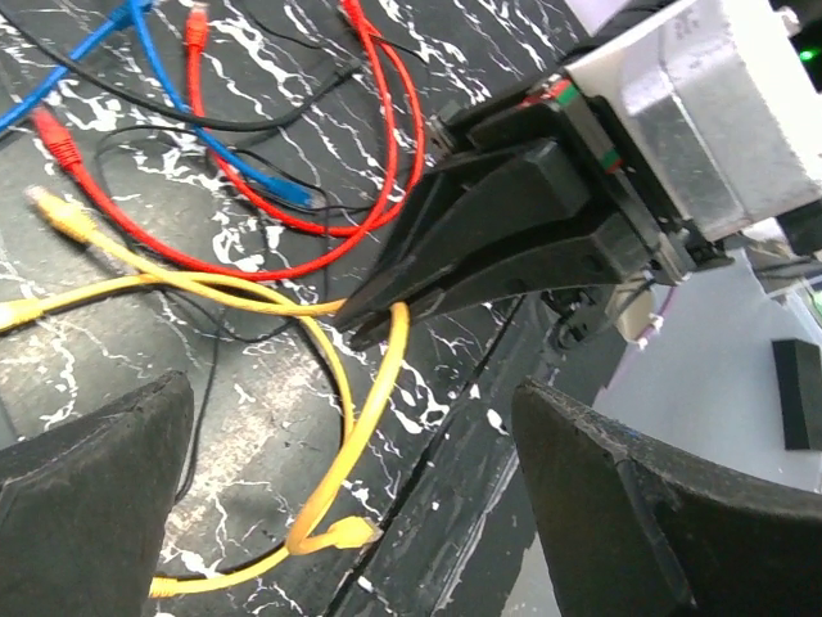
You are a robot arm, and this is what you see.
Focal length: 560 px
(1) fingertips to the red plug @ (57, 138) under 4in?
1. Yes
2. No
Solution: 2.
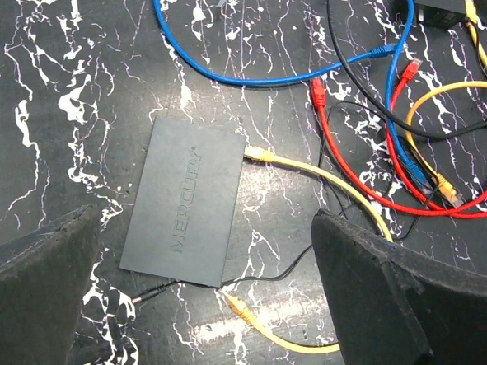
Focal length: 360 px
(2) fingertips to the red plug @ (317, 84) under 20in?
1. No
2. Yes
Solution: 2.
